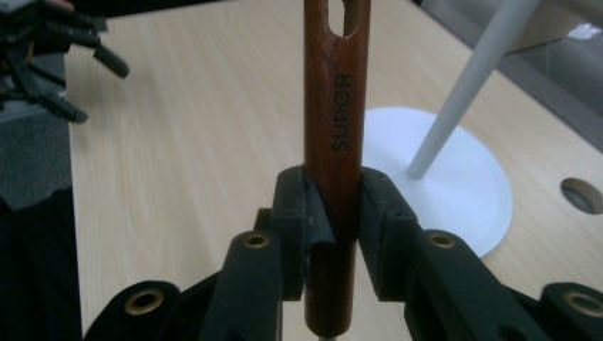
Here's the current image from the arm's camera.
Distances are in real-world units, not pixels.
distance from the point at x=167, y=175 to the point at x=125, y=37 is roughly 27 centimeters
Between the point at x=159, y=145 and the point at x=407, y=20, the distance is 46 centimeters.
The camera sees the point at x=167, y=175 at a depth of 33 centimeters.
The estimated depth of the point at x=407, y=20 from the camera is 54 centimeters.
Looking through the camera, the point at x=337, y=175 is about 9 centimeters away.
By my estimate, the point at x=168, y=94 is 40 centimeters from the camera.
